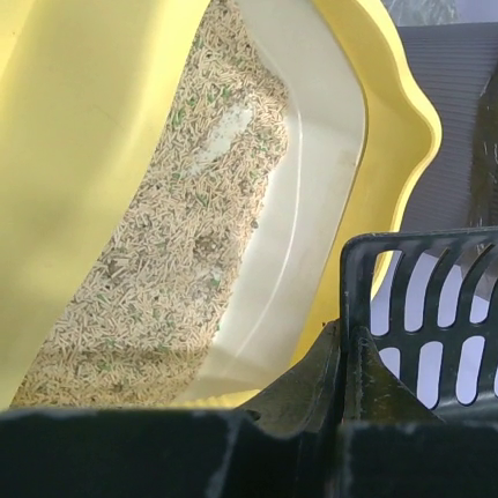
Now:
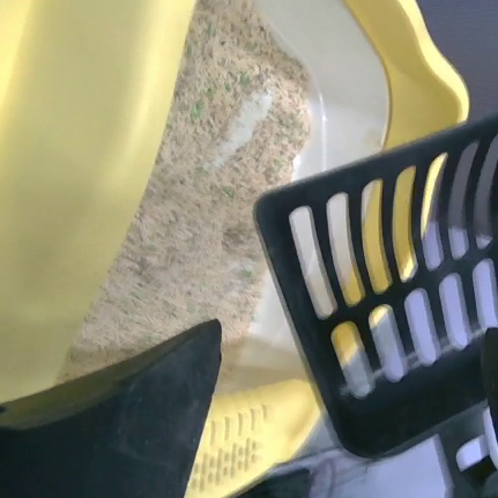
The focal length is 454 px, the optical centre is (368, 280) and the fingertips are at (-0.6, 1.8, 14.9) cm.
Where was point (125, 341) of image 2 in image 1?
[87, 344]
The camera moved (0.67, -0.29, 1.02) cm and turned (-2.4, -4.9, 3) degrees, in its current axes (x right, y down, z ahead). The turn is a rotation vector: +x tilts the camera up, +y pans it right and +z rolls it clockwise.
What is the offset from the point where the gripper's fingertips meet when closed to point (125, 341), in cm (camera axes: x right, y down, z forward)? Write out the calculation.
Same point in image 1: (87, 344)
Lens distortion: small
Corrected for the turn = (87, 344) rotated by (2.4, 4.9, -3) degrees = (142, 335)
Shift in x = 142 − 125 = 17 px
Pixels from centre = 142 − 368 = -226 px
Depth = (focal length × move right − pixels from centre × move ahead) ÷ shift = (454 × 0.67 − (-226) × 1.02) ÷ 17 = (304.18 − (-230.52)) ÷ 17 = 534.7 ÷ 17 = 31.5 cm
Right of the camera ≈ -17.0 cm
Down from the camera ≈ 4.3 cm
Offset = (right, down, depth) − fingertips = (-17.0, 4.3, 31.5) − (-0.6, 1.8, 14.9) = (-16.4, 2.5, 16.6) cm
Between the fingers? no
